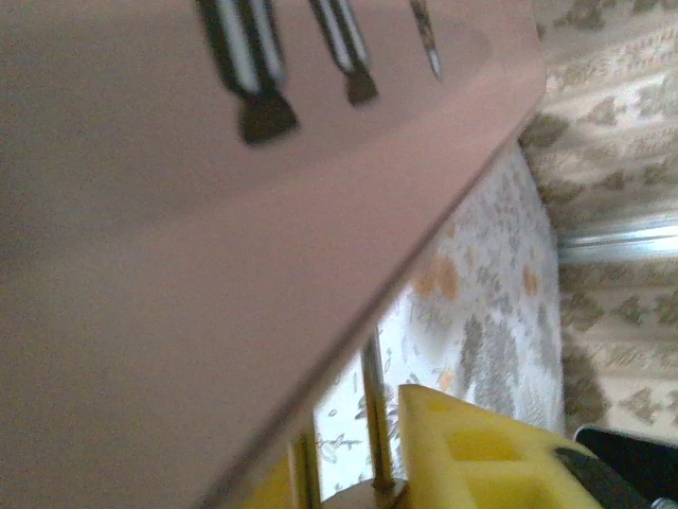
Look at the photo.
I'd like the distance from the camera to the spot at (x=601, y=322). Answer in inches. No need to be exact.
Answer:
25 in.
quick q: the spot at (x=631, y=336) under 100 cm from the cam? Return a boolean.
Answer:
True
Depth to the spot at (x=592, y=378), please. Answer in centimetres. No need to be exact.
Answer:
62 cm.
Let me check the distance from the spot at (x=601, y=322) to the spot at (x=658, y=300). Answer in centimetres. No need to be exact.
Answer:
8 cm.
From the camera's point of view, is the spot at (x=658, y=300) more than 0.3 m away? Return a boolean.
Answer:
True
